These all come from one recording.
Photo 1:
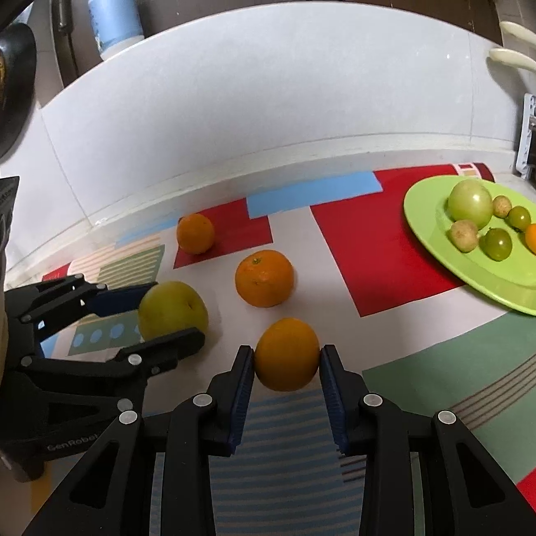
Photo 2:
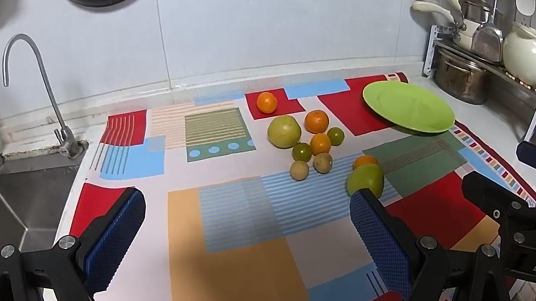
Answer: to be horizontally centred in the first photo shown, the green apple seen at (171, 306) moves right.
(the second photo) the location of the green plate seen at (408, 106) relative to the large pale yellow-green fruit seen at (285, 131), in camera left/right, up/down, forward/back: 30.0cm right, 4.7cm up and 10.6cm forward
